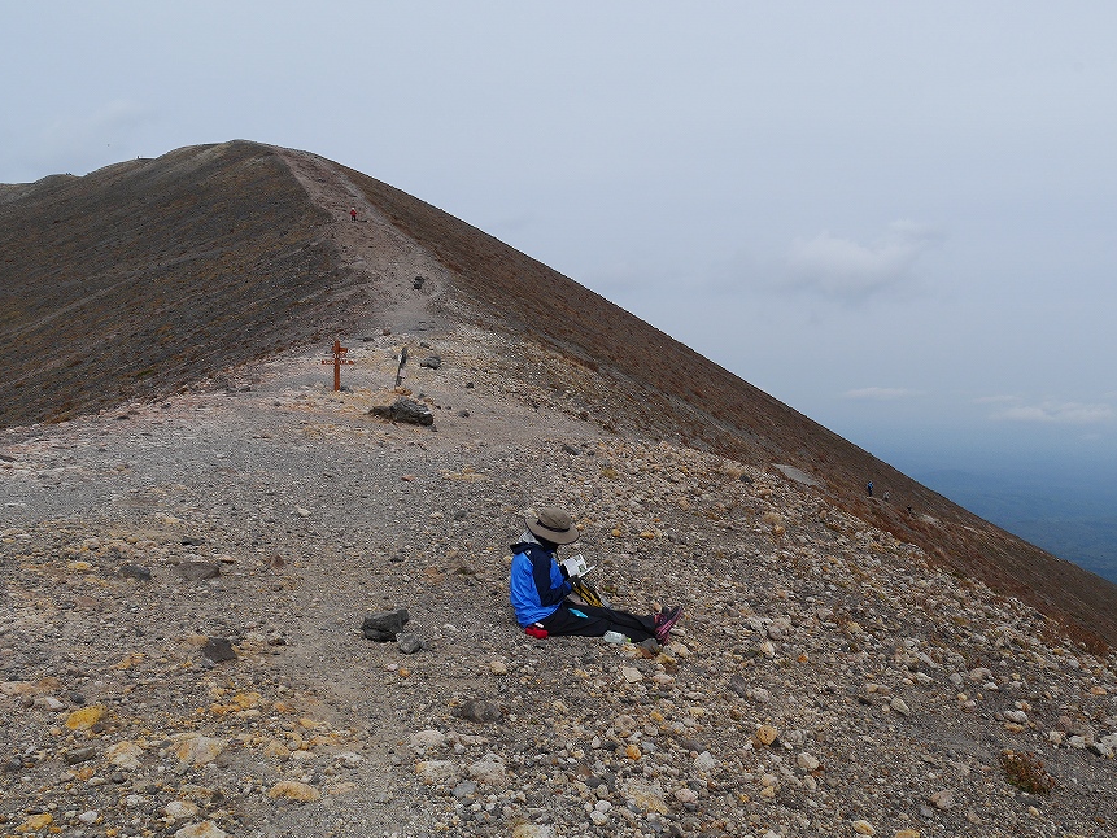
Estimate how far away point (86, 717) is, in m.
5.926
